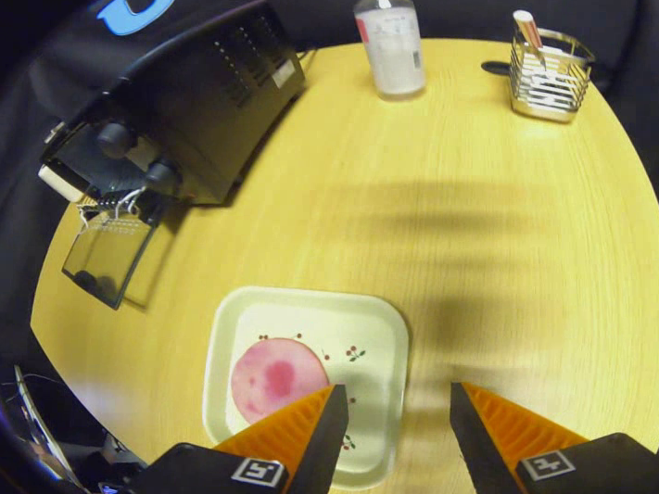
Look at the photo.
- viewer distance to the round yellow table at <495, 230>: 19.8 cm
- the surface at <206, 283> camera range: 28.3 cm
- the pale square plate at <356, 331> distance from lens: 20.3 cm
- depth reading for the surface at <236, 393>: 20.9 cm
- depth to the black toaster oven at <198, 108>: 23.1 cm
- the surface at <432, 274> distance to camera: 20.2 cm
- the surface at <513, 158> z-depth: 22.0 cm
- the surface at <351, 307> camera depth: 21.0 cm
